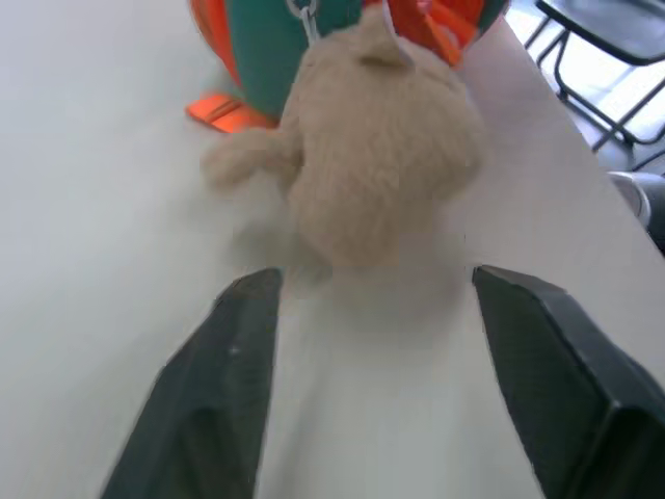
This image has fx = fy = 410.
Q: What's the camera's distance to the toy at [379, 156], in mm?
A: About 125 mm.
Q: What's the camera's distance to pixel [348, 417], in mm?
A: About 134 mm.
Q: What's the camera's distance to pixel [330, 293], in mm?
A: About 156 mm.
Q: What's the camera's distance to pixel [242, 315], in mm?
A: About 74 mm.
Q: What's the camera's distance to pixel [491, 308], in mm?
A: About 94 mm.
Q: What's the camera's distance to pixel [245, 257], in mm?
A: About 163 mm.
